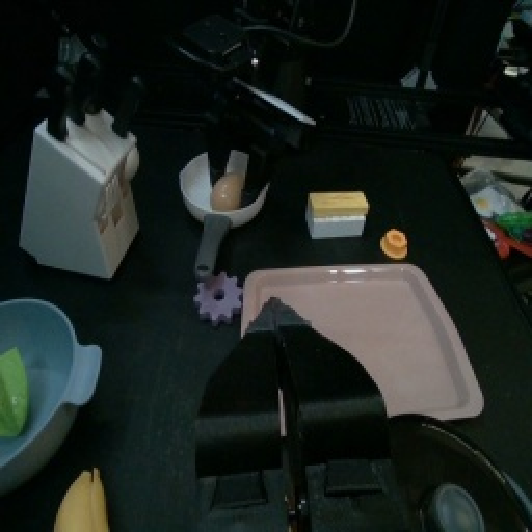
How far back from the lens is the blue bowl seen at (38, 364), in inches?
11 in
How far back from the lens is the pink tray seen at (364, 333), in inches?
13 in
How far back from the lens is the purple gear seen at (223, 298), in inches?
14 in
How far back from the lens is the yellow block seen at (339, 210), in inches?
16 in
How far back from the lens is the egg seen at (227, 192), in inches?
15 in
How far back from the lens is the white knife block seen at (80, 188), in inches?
12 in
